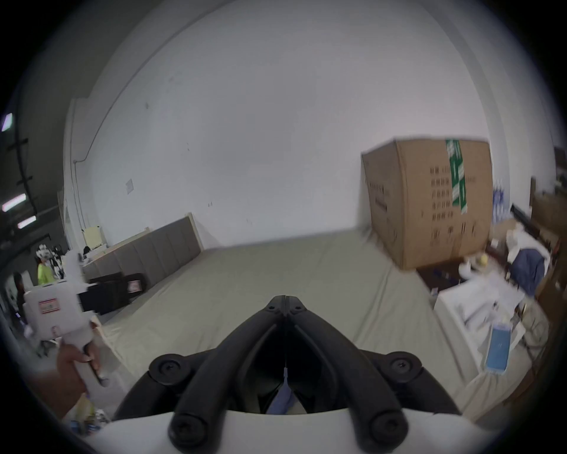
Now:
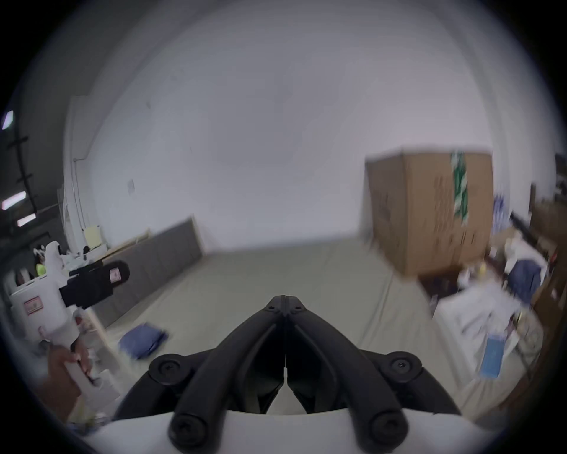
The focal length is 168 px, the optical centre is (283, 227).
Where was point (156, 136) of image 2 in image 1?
[154, 135]
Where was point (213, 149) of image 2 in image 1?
[209, 145]
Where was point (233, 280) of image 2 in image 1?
[230, 276]
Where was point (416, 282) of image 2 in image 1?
[416, 273]
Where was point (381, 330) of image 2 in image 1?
[379, 323]
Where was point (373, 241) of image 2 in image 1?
[371, 234]
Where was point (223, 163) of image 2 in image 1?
[219, 160]
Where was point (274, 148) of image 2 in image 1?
[270, 143]
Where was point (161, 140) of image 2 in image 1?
[158, 139]
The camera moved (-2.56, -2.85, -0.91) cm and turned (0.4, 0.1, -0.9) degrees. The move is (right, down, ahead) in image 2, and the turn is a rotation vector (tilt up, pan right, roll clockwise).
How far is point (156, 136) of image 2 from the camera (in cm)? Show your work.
Match in image 1: (154, 135)
Lens distortion: too large to triangulate
Estimated depth ≈ 134.1 cm
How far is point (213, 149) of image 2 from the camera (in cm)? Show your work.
Match in image 1: (209, 145)
Lens distortion: too large to triangulate
Estimated depth ≈ 124.4 cm
